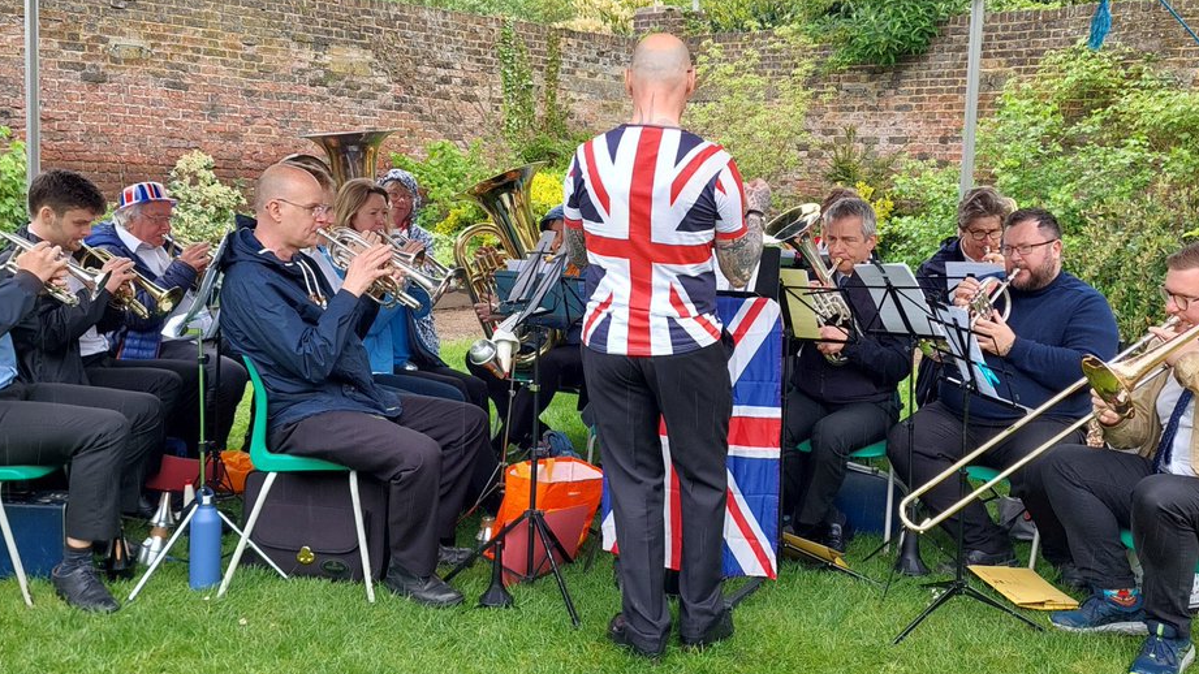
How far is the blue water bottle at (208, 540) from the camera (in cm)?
387.7
